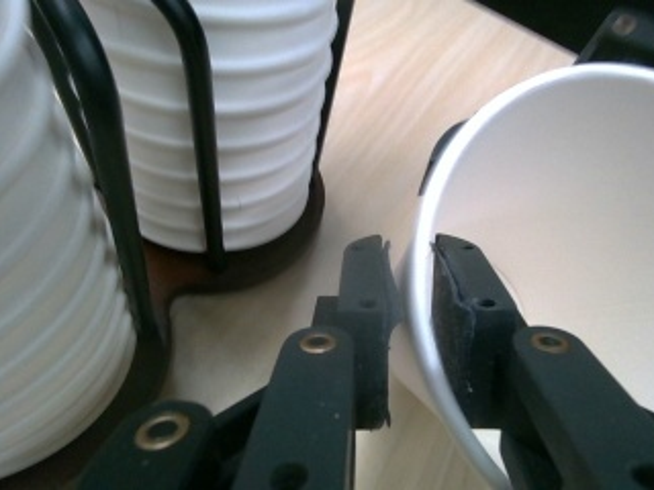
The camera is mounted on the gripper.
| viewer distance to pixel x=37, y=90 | 8.2 cm |
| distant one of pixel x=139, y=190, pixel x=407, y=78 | pixel x=407, y=78 |
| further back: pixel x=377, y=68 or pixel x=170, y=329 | pixel x=377, y=68 |
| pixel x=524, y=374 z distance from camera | 6.1 cm |
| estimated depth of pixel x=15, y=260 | 8.4 cm |
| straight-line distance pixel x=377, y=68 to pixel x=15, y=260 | 28.0 cm |
